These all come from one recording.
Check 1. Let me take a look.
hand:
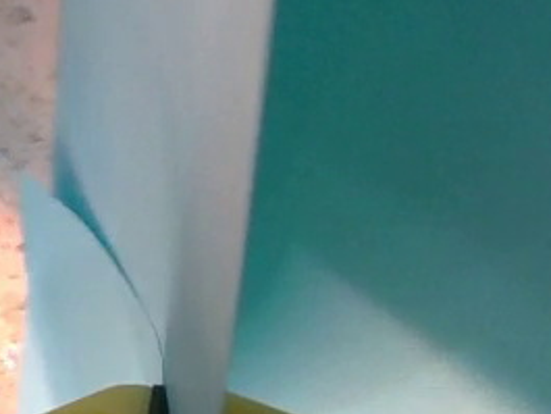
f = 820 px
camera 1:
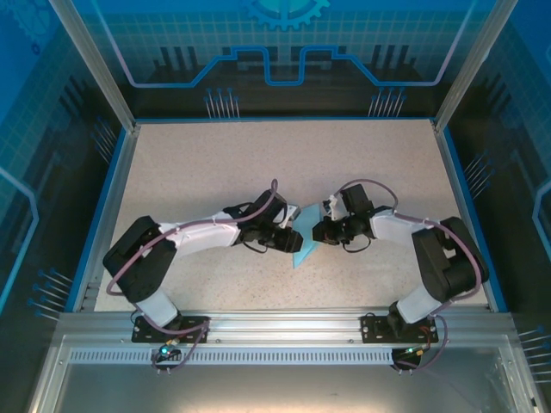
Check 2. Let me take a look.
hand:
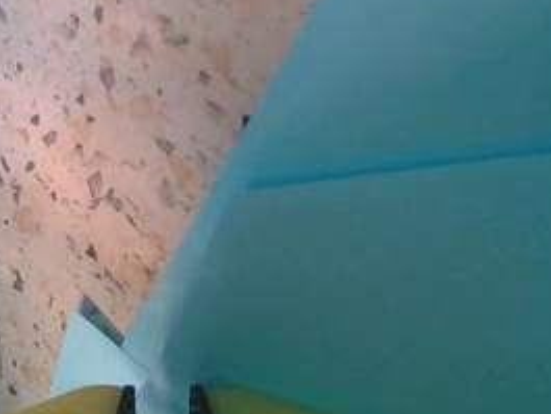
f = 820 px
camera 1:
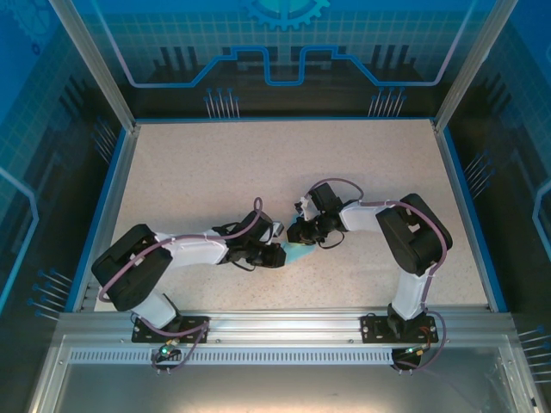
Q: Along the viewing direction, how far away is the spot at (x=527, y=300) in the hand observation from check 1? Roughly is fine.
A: 97mm
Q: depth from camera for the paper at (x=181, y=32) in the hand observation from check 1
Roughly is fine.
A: 118mm
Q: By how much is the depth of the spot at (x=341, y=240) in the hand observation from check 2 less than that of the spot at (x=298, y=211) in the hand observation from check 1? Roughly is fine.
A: 35mm
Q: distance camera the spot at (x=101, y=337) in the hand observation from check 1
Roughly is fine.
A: 146mm
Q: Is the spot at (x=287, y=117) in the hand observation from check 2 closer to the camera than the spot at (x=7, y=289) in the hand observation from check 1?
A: yes
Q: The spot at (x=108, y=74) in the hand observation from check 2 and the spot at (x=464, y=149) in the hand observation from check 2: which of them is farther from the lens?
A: the spot at (x=108, y=74) in the hand observation from check 2
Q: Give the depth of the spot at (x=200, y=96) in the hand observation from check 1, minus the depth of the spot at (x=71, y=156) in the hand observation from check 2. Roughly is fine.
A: 21mm
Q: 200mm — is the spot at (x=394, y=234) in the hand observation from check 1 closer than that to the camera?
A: yes
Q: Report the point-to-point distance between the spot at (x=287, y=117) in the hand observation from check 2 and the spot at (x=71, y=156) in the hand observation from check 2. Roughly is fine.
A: 35mm
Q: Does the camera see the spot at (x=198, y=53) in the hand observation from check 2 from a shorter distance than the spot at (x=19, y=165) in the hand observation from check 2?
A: yes
